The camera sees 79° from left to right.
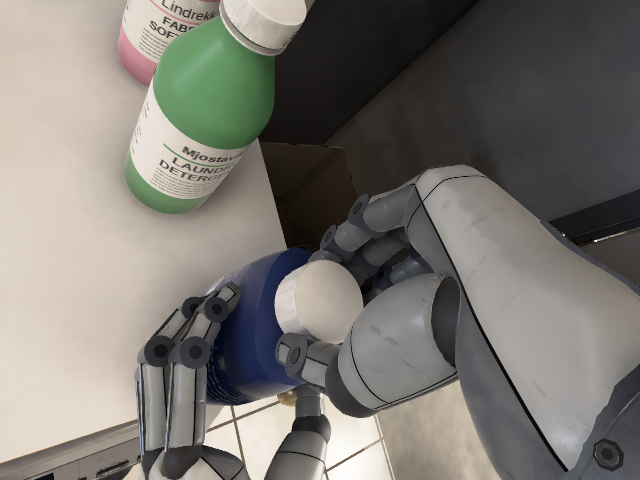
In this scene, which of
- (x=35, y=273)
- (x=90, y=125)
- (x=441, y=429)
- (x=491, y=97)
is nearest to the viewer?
(x=35, y=273)

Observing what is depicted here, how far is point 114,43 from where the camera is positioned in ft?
1.156

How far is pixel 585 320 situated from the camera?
68 millimetres

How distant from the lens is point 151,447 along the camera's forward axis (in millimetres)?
179

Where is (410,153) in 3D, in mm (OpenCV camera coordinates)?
(301, -288, 1293)

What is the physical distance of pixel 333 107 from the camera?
1387mm

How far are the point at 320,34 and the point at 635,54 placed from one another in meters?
0.704

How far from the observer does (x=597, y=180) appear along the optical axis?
2.899ft

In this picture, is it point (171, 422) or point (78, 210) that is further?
point (78, 210)

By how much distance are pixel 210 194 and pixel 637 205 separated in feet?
2.997

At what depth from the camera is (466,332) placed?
83 millimetres

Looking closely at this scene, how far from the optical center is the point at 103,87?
0.333 metres

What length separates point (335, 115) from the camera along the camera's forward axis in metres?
1.446

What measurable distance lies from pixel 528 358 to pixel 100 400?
0.918 feet

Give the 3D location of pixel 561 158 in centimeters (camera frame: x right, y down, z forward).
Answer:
(58.2, -19.7, 93.7)

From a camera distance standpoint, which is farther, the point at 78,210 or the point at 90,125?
the point at 90,125

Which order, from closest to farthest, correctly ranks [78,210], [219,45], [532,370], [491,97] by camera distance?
[532,370] → [219,45] → [78,210] → [491,97]

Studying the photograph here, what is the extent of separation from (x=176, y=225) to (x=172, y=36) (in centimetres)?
14.9

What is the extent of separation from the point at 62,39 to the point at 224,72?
0.222m

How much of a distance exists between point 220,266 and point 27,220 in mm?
141

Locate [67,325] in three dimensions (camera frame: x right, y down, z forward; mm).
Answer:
(-172, 58, 265)

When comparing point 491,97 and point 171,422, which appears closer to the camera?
point 171,422

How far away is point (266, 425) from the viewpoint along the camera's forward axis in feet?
4.712
